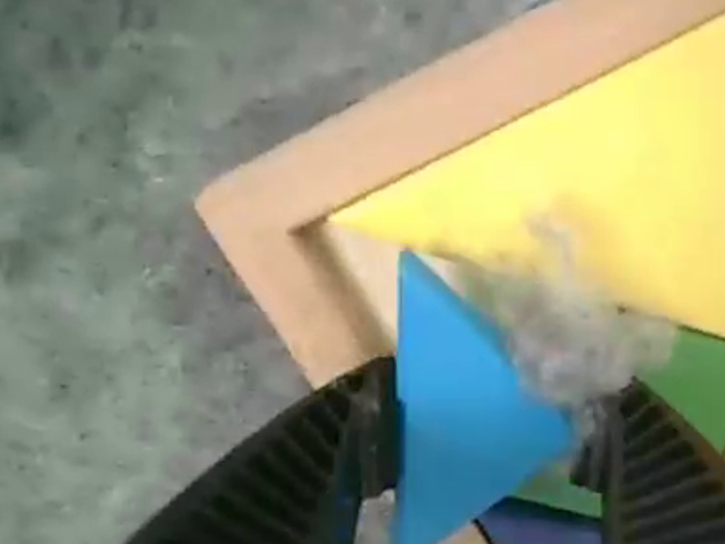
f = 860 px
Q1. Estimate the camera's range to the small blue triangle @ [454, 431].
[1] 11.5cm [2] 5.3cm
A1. 1

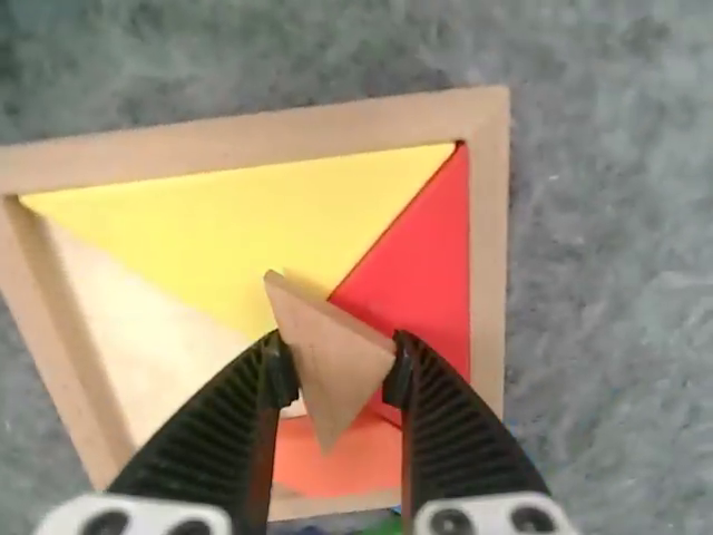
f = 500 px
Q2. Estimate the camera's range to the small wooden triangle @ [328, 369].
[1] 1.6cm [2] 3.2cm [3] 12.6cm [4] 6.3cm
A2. 3

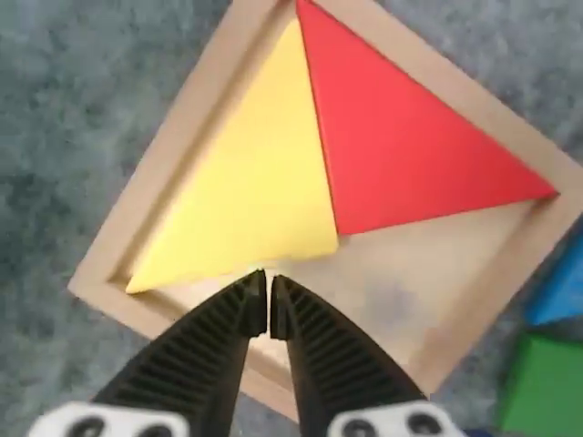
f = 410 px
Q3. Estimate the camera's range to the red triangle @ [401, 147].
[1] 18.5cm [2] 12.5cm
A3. 2

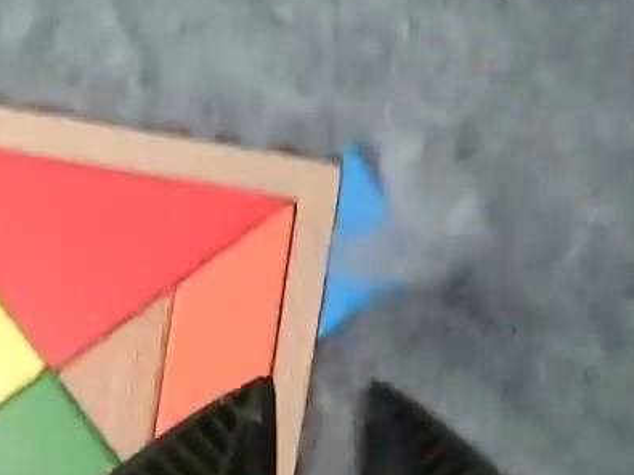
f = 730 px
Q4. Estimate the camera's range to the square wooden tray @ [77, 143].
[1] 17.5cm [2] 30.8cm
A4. 1

